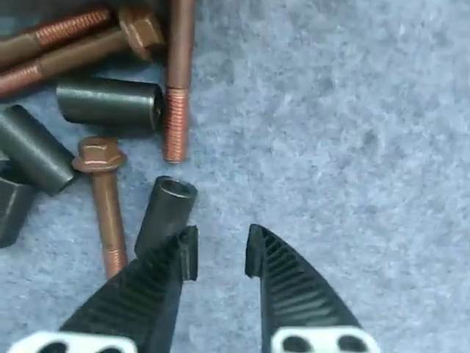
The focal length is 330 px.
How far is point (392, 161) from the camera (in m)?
0.138
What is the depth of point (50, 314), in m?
0.172
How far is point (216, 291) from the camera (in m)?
0.163
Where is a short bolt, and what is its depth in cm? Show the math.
Pixel: (103, 199)
Opposite edges: (92, 136), (125, 248)
Span in pixels = √((125 - 92)² + (248 - 136)²) = 117 px
True span ≈ 5.4 cm
Depth = focal length · true span / span in pixels = 330 · 5.4 / 117 = 15.2 cm
